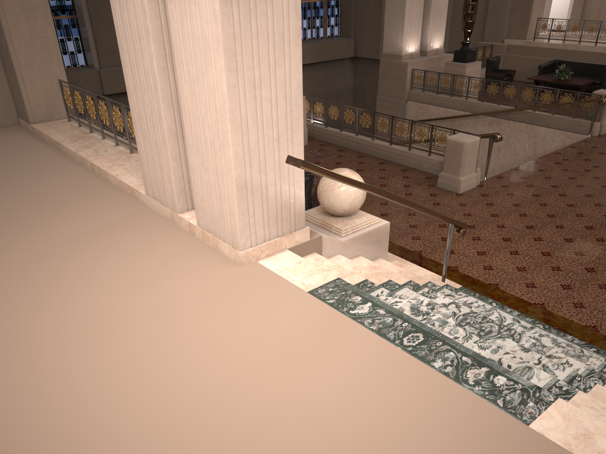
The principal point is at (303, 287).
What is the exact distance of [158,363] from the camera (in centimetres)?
326

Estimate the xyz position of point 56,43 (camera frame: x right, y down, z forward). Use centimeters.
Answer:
(-372, -367, 786)

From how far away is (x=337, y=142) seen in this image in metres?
10.5

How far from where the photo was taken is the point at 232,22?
3.45 m

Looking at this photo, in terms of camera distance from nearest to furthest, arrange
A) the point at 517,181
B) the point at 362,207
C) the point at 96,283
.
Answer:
the point at 96,283
the point at 362,207
the point at 517,181

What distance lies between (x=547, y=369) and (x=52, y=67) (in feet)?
26.4

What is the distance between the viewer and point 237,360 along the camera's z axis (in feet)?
10.7

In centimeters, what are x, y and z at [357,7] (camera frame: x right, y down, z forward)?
(213, -1085, 2026)

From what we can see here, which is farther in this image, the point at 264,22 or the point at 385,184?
the point at 385,184

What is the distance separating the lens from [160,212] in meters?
5.24

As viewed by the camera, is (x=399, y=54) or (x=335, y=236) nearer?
(x=335, y=236)

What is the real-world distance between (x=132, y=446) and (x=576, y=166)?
9.13 metres

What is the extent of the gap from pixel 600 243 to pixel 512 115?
6.35 m

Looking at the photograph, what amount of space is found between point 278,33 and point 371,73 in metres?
19.2

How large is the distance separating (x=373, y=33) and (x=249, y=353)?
1991 centimetres

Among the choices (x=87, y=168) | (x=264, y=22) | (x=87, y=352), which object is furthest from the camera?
(x=87, y=168)

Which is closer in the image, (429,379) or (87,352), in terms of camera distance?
(429,379)

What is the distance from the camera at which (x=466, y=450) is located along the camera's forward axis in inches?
103

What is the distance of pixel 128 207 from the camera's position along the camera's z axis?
5.43 m

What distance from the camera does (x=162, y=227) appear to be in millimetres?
4986

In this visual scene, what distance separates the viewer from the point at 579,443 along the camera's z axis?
2651mm

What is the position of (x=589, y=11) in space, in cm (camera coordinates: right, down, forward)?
(1015, -975, 1845)

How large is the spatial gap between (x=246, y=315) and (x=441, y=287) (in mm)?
2141
